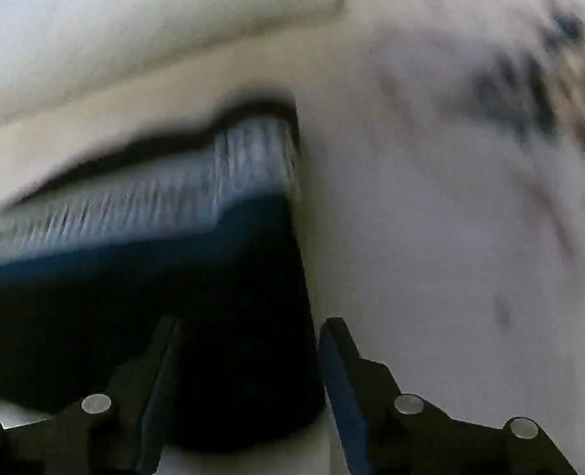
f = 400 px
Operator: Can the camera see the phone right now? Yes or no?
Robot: no
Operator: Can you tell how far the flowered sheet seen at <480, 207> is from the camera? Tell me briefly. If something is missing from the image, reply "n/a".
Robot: Roughly 15.4 cm from the viewpoint.
